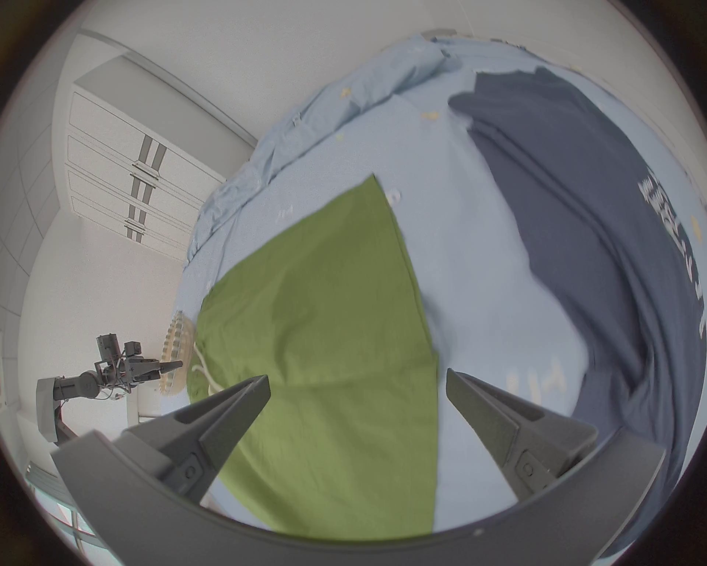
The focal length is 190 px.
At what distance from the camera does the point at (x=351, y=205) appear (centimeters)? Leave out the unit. 25.3
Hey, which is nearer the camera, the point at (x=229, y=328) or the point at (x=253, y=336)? point at (x=253, y=336)
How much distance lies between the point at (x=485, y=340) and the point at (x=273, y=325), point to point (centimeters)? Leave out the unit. 21.4
